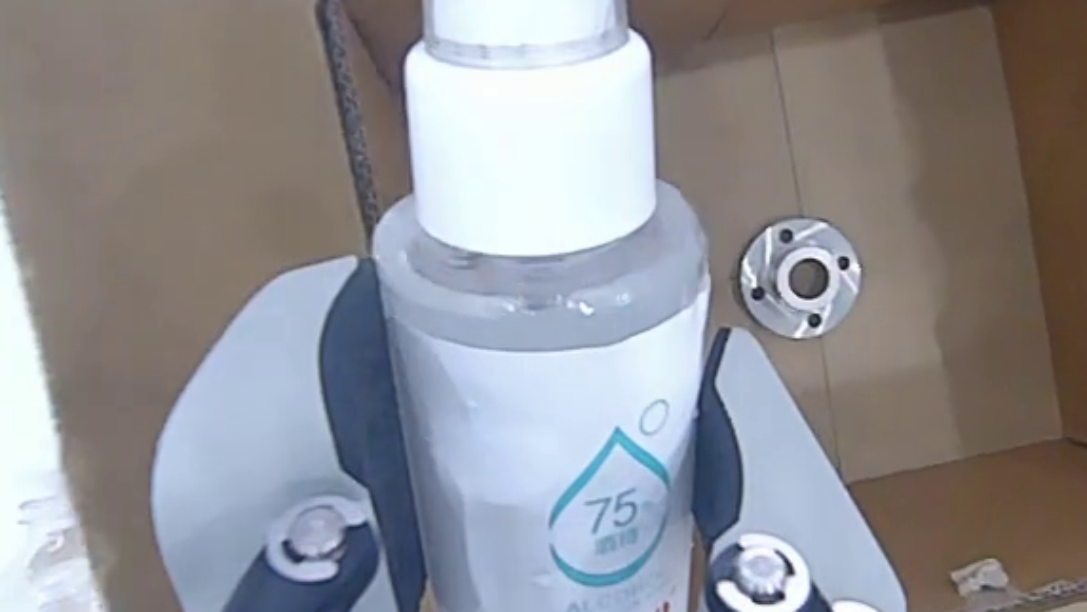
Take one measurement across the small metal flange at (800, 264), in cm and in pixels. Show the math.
Physical span ≈ 5.6 cm
Edge pixels: (800, 217), (800, 337)
Span in the image = 337 - 217 = 120 px
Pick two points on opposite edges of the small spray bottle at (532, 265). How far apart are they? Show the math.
Physical span ≈ 3.9 cm
Edge pixels: (383, 290), (703, 238)
Span in the image = √((703 - 383)² + (290 - 238)²) = 324 px
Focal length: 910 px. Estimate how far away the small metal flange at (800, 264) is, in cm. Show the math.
Distance = focal length × physical span / span in the image = 910 × 5.6 / 120 = 42.5 cm
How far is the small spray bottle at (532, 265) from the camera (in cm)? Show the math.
Distance = focal length × physical span / span in the image = 910 × 3.9 / 324 = 11.0 cm
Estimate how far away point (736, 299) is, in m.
0.431
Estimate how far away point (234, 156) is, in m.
0.225
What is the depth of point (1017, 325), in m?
0.441
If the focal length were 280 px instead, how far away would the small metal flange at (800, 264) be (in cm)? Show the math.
Distance = focal length × physical span / span in the image = 280 × 5.6 / 120 = 13.1 cm
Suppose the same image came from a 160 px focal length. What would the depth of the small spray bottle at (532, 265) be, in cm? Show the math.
Distance = focal length × physical span / span in the image = 160 × 3.9 / 324 = 1.9 cm
